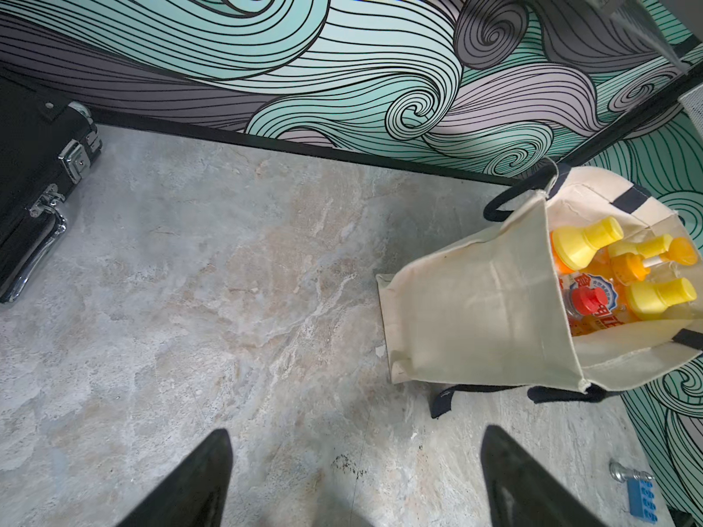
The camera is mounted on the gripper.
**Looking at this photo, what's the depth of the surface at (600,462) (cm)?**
52.2

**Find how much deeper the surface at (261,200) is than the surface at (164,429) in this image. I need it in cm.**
13.4

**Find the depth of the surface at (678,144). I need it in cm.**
58.2

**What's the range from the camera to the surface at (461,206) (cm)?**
61.9

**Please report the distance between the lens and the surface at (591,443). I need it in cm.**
53.0

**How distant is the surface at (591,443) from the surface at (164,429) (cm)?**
68.9

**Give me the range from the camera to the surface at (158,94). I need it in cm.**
40.1

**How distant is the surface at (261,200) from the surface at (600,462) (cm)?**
72.7

